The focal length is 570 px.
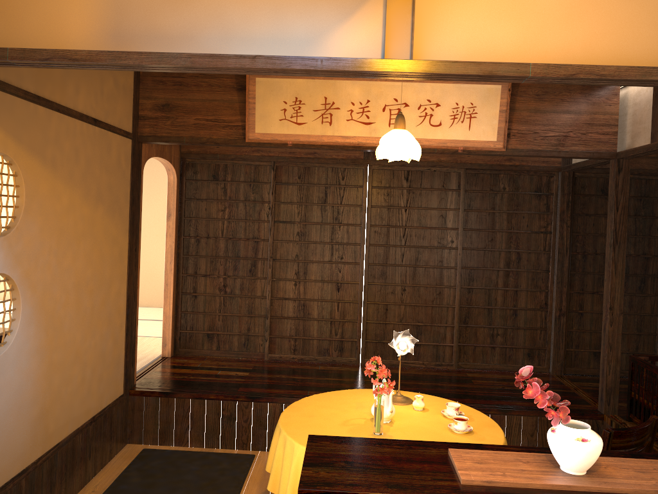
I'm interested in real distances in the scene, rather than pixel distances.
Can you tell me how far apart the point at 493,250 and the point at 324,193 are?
178 cm

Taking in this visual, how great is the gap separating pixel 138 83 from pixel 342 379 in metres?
3.07

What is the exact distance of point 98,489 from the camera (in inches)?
151

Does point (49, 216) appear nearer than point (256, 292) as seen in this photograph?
Yes

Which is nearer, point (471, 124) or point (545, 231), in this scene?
point (471, 124)

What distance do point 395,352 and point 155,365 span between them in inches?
91.7

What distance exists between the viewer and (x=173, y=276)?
569 centimetres

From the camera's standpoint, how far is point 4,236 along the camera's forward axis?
9.42ft

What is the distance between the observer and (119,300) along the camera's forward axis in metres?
4.36

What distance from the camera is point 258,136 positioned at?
178 inches

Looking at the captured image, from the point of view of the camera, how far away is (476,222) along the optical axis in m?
5.70

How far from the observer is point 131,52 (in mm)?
2186

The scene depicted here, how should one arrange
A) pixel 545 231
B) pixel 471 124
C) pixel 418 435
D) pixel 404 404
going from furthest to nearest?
pixel 545 231 > pixel 471 124 > pixel 404 404 > pixel 418 435

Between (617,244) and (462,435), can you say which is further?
(617,244)

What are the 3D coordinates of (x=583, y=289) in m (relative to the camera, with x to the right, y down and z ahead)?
(2.54, 0.59, 5.67)

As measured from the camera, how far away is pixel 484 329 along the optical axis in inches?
225

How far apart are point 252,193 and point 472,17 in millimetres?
3816

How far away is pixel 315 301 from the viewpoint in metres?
5.73

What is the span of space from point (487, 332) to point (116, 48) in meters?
4.56

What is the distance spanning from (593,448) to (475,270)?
3757mm

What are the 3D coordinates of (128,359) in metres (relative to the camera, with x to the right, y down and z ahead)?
(-1.61, 1.03, 4.56)

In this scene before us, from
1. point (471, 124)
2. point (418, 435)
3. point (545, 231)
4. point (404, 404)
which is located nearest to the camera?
point (418, 435)

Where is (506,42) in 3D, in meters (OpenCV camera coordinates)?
(0.70, -0.74, 2.23)
